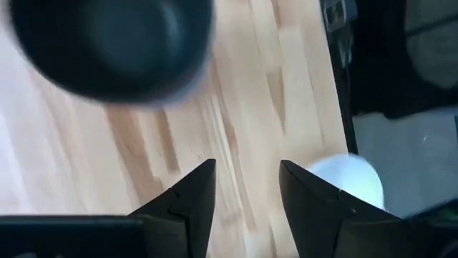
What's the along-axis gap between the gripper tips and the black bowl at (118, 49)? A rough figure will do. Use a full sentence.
In the pointing direction, the distance still to close between the jaws and the black bowl at (118, 49) is 6 inches.
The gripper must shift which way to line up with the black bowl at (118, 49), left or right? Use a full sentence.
Aligning the TCP with the black bowl at (118, 49) requires a shift to the left.
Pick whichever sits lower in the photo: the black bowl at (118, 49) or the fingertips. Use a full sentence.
In the photo, the fingertips appear lower than the black bowl at (118, 49).
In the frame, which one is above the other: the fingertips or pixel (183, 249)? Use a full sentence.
In the frame, the fingertips are above pixel (183, 249).
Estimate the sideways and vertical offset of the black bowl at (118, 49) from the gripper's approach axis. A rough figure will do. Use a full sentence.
The sideways and vertical offset from the gripper's axis to the black bowl at (118, 49) is 5 inches to the left and 2 inches up.
